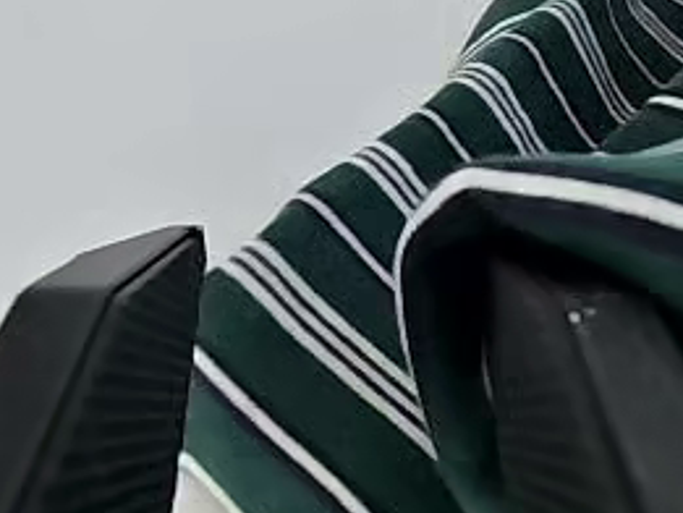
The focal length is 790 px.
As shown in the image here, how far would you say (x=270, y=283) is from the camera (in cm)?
16.1

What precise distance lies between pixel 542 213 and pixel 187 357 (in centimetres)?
4.3

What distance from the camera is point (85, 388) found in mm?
65

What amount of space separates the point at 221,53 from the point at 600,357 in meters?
0.18

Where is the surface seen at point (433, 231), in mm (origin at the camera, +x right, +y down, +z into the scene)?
(10, -3, 87)

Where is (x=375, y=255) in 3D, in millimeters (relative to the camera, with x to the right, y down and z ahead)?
(7, 0, 166)

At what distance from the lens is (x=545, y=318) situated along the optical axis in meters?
0.07

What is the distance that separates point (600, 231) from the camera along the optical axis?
72 millimetres

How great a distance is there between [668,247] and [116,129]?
0.16 meters

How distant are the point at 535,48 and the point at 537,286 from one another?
0.15 metres

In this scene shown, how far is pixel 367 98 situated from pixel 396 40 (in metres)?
0.03

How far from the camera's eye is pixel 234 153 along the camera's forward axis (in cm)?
20.1

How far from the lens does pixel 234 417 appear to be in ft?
0.49

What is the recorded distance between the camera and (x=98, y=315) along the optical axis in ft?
0.23

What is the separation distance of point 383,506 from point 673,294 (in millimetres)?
86

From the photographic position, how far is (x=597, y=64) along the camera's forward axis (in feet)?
0.71

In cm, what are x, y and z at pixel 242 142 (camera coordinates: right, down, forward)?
(-2.6, -3.0, 20.3)

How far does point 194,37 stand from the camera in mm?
226
